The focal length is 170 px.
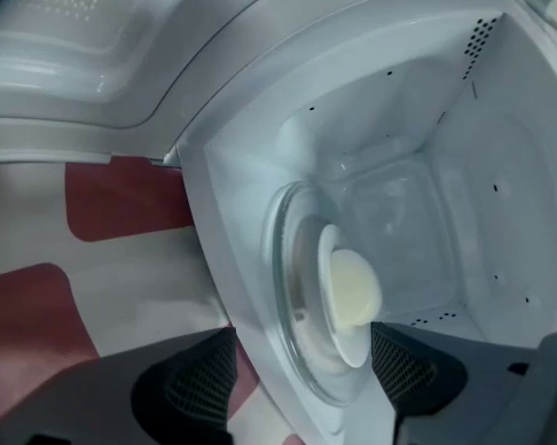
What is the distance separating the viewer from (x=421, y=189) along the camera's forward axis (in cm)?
23.1

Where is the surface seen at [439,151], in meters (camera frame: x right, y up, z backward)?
(0.229, 0.112, -0.183)

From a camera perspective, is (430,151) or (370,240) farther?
(370,240)

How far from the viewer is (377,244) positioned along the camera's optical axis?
0.28 metres

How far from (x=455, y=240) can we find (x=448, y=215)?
0.142 feet

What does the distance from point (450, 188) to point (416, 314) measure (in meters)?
0.22

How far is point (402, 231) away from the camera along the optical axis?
0.827ft

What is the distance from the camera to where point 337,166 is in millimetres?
245

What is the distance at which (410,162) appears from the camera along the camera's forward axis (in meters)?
0.23

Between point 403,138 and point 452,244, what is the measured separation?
191 millimetres

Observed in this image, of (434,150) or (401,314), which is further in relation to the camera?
(401,314)

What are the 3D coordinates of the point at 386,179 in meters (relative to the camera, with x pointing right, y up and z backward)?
(0.181, 0.077, -0.257)

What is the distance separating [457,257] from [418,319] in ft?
0.42

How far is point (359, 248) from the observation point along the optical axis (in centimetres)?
29.8

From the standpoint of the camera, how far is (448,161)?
0.564 feet

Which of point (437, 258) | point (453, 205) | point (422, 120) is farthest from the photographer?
point (437, 258)

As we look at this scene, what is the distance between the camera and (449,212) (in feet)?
0.64
